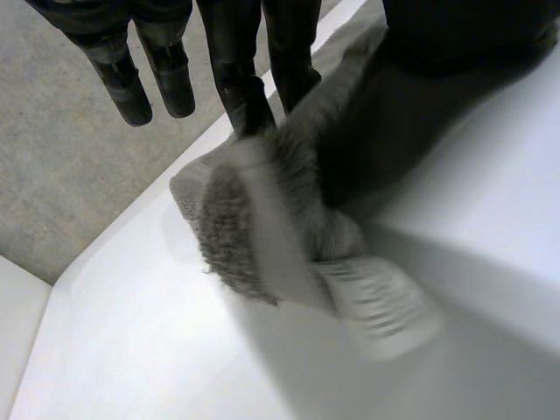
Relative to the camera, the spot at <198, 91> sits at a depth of 25.6 in.
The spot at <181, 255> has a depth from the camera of 13.0 in.
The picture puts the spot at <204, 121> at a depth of 26.3 in.
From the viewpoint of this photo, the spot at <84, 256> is 23.4 in away.
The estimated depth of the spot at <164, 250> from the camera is 14.3 in.
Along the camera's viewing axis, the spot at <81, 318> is 15.3 in out.
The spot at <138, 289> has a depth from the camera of 13.4 in.
